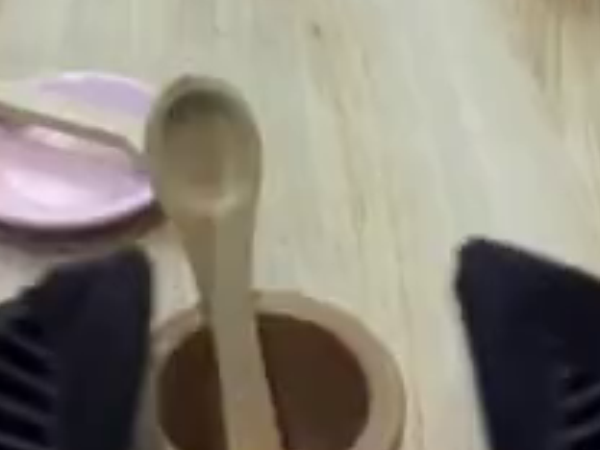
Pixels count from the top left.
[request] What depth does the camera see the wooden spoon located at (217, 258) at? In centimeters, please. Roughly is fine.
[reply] It's roughly 23 cm from the lens.
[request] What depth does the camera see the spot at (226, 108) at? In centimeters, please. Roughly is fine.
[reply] It's roughly 23 cm from the lens.
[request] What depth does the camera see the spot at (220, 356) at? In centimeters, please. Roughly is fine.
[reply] It's roughly 23 cm from the lens.
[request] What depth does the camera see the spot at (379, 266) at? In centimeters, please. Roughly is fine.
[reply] It's roughly 32 cm from the lens.
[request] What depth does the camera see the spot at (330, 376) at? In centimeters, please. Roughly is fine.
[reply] It's roughly 23 cm from the lens.
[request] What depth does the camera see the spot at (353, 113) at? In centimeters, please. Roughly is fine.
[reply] It's roughly 38 cm from the lens.
